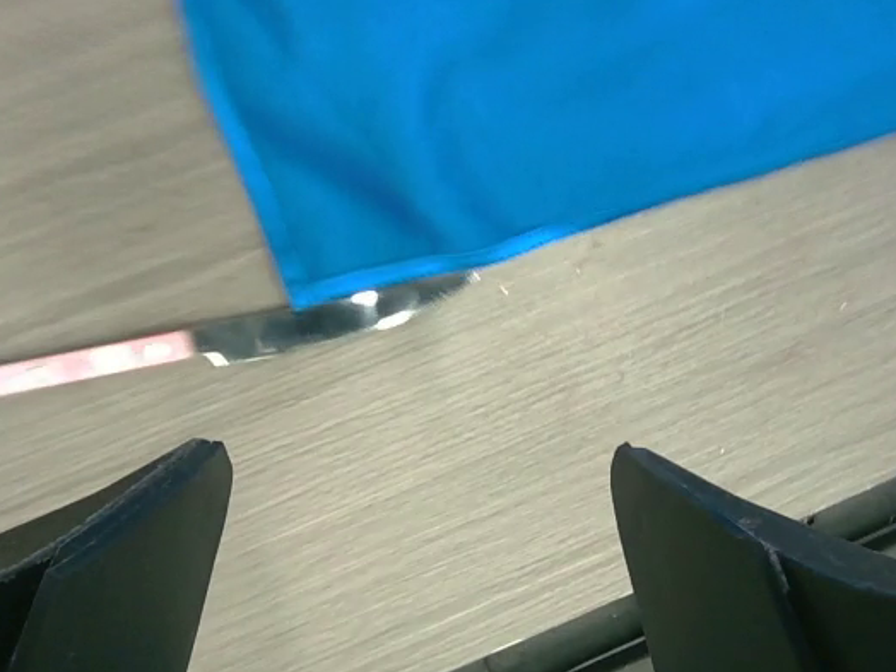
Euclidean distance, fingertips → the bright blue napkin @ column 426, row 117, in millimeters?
167
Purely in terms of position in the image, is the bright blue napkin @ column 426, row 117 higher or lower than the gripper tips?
higher
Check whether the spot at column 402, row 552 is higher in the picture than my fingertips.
no
